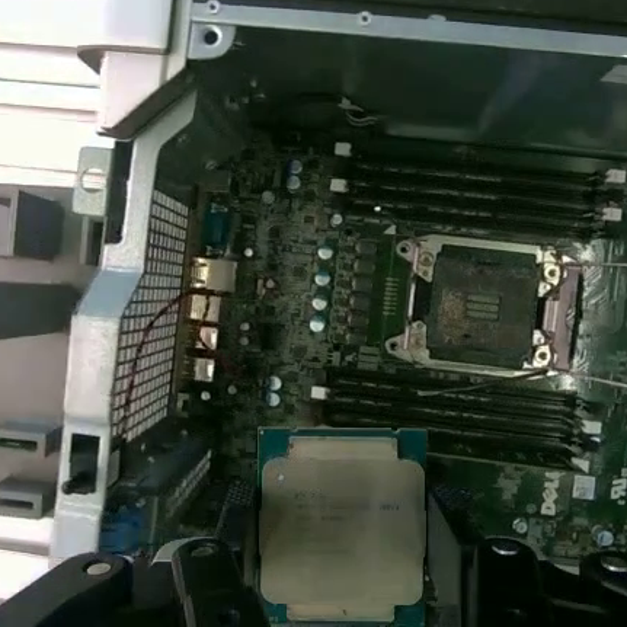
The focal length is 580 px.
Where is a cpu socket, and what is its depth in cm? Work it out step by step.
Location: (492, 306)
Edge pixels: (408, 298), (574, 316)
Apparent span = √((574 − 408)² + (316 − 298)²) = 167 px
True span ≈ 9.3 cm
Distance from the camera = focal length × true span / apparent span = 580 × 9.3 / 167 = 32.3 cm
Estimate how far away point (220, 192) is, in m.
0.317
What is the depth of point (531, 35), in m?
0.181
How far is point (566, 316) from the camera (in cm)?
32.1
